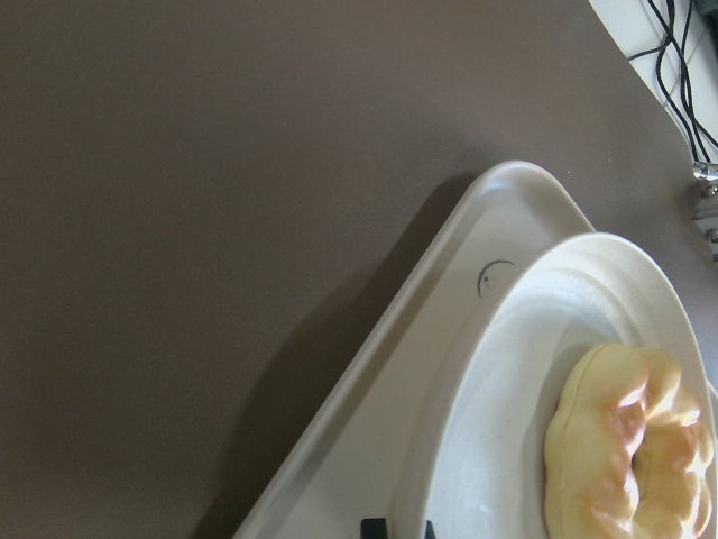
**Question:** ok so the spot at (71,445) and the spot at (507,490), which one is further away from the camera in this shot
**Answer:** spot at (507,490)

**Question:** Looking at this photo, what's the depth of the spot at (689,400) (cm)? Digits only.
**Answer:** 21.1

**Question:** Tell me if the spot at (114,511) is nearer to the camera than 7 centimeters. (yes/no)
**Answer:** no

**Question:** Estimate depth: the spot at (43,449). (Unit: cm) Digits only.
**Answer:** 12.9

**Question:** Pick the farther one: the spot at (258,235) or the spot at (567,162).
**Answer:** spot at (567,162)

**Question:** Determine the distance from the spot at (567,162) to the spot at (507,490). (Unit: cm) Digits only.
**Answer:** 15.8

